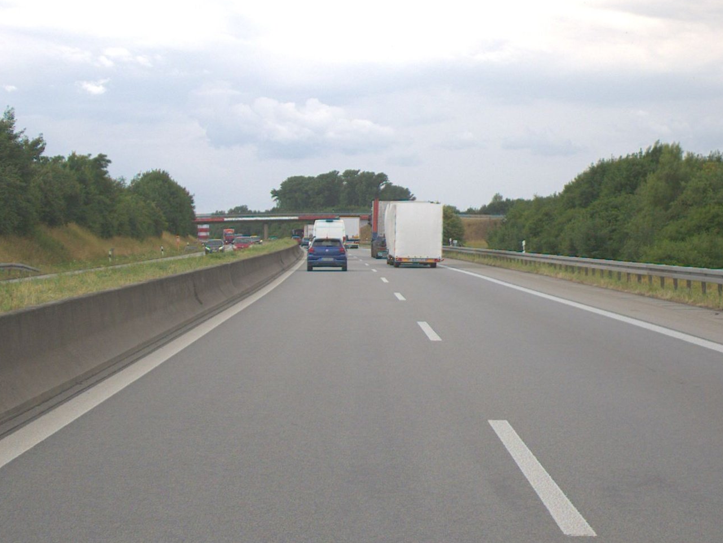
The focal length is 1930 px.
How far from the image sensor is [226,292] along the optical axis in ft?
129

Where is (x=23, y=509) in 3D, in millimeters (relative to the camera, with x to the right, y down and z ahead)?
(-1876, 1311, 10778)

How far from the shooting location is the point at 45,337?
18.0m

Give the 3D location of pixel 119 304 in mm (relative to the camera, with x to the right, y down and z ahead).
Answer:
(-2936, 404, 23519)

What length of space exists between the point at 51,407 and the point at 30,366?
55 cm

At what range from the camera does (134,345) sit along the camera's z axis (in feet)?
76.8

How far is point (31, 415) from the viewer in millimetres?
16089

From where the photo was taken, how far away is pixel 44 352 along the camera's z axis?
17795 mm

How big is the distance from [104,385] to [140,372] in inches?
71.1

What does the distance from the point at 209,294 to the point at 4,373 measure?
791 inches

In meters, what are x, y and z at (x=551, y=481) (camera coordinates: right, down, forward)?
(1.18, 1.29, 11.99)

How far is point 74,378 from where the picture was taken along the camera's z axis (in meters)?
18.4

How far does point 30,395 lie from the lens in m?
16.3

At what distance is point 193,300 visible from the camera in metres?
32.5

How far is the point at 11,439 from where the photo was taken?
1428 cm
